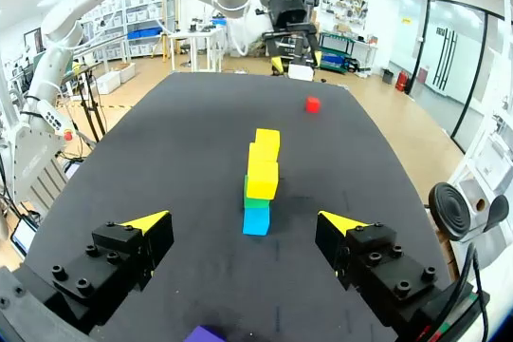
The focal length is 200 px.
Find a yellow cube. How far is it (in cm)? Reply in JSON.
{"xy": [263, 172], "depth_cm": 20.6}
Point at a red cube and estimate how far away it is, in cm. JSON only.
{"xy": [314, 104], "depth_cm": 49.4}
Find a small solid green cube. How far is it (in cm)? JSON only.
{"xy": [248, 202], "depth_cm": 23.3}
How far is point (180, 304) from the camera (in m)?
0.155
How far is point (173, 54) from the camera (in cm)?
208.0
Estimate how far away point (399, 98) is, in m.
2.964
